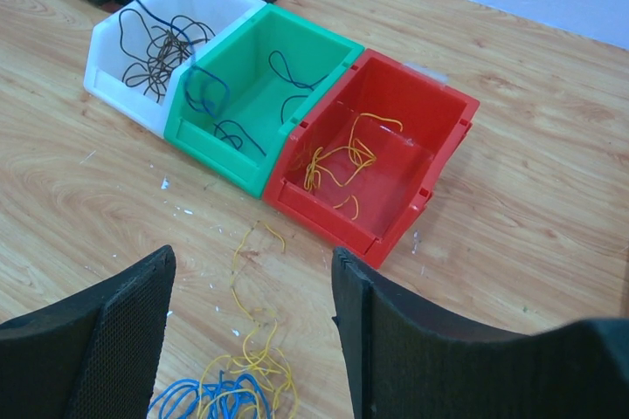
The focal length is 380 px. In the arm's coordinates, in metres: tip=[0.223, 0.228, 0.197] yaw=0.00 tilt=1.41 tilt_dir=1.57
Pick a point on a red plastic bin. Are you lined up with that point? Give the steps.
Red plastic bin: pixel (382, 89)
Where the gripper would land if lowered vertically: (259, 347)
Error right in the image: about 0.122 m
Error up in the image: about 0.243 m
Image right, in the arm's axes = (cos(yaw), sin(yaw)) = (cos(0.00), sin(0.00)) = (1.000, 0.000)
Image up, in the arm's axes = (-sin(yaw), cos(yaw)) = (0.000, 1.000)
Move = error right * image right + error up * image up = 0.122 * (1.000, 0.000) + 0.243 * (0.000, 1.000) = (0.122, 0.243) m
Target = tip + move = (0.223, 0.228) + (0.122, 0.243) = (0.345, 0.471) m
Distance to move = sqrt(0.122^2 + 0.243^2) = 0.272 m
Lined up (within 0.02 m)? 0.272 >= 0.02, so no
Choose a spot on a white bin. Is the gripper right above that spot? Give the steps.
White bin: pixel (111, 92)
Where the gripper would land if lowered vertically: (259, 347)
Error right in the image: about -0.160 m
Error up in the image: about 0.245 m
Image right, in the arm's axes = (cos(yaw), sin(yaw)) = (cos(0.00), sin(0.00)) = (1.000, 0.000)
Image up, in the arm's axes = (-sin(yaw), cos(yaw)) = (0.000, 1.000)
Move = error right * image right + error up * image up = -0.160 * (1.000, 0.000) + 0.245 * (0.000, 1.000) = (-0.160, 0.245) m
Target = tip + move = (0.223, 0.228) + (-0.160, 0.245) = (0.063, 0.473) m
Distance to move = sqrt((-0.160)^2 + 0.245^2) = 0.293 m
Lined up (within 0.02 m)? 0.293 >= 0.02, so no
